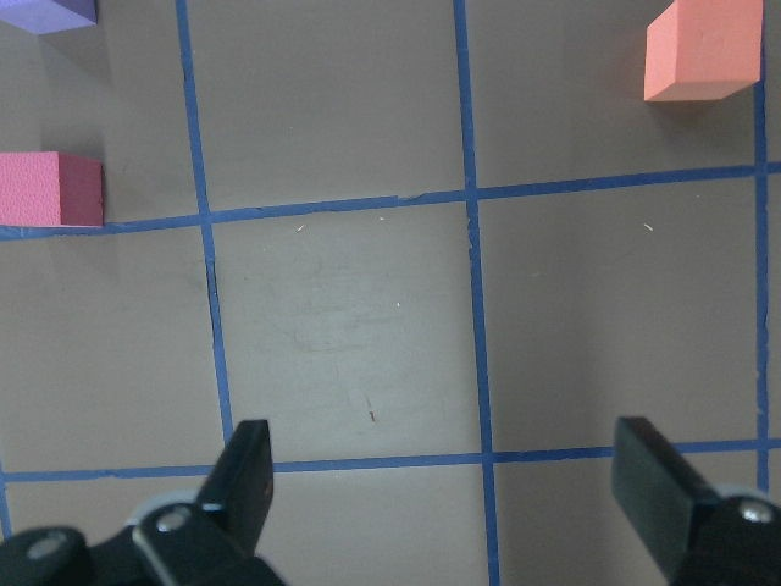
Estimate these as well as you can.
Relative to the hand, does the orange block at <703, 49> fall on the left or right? Going by the photo, right.
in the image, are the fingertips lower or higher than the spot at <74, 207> The fingertips are lower in the image.
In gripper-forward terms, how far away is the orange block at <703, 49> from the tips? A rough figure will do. Still 12 in.
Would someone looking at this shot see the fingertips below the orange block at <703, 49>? Yes.
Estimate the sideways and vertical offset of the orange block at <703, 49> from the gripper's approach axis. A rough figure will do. Move 8 in right and 6 in up.
